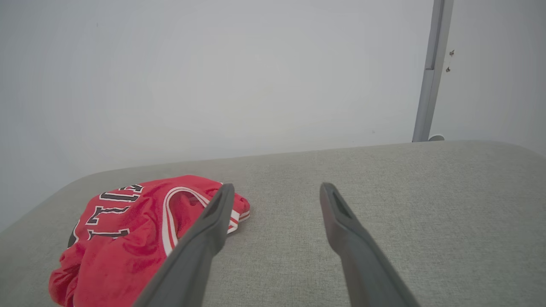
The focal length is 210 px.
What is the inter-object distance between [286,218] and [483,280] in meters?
0.199

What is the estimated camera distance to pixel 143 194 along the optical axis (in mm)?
259

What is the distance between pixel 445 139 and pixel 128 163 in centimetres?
103.4

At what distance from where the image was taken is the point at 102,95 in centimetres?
61.9

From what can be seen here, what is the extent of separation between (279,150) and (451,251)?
47.1cm

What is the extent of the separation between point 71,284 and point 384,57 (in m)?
0.657

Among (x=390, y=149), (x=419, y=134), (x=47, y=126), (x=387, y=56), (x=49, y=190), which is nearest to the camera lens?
(x=390, y=149)

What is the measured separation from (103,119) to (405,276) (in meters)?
0.838

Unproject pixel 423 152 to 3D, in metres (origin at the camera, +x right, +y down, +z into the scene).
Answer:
(0.263, -0.001, 0.364)

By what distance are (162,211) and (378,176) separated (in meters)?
0.302

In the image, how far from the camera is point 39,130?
2.356ft

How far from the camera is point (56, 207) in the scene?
456mm

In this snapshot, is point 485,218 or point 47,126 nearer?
point 485,218

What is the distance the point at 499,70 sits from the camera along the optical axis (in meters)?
0.526

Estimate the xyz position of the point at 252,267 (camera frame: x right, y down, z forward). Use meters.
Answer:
(-0.022, 0.127, 0.235)

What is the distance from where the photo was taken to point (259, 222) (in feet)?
0.936

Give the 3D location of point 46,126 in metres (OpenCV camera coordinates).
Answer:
(-0.792, -0.093, 0.706)

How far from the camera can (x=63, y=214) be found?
0.419 m

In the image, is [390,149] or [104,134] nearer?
[390,149]

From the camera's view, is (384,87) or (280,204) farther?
(384,87)

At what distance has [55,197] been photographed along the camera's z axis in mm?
509

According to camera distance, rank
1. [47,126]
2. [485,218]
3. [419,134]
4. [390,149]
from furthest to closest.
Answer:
[47,126] → [419,134] → [390,149] → [485,218]

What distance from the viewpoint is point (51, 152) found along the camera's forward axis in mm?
758
